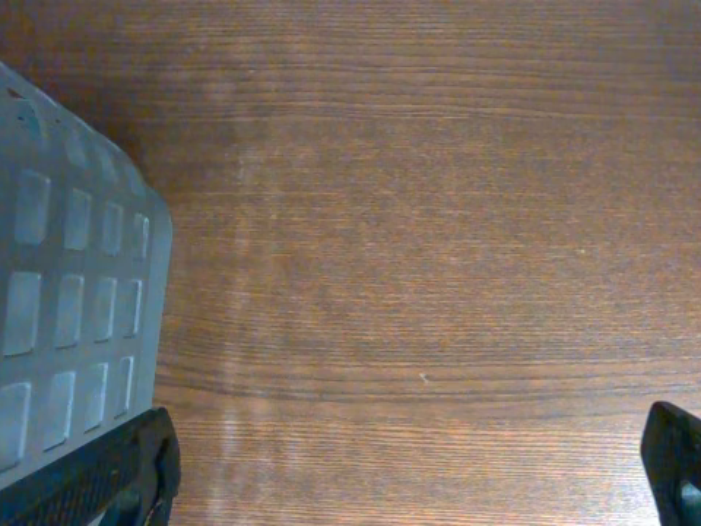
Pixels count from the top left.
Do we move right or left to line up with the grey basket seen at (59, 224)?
Left.
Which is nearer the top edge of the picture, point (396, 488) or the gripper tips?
The gripper tips.
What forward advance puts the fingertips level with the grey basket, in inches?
Approximately 3.4 in.
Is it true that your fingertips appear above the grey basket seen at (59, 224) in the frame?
No.
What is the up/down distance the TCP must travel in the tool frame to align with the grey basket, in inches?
0.4 in up.
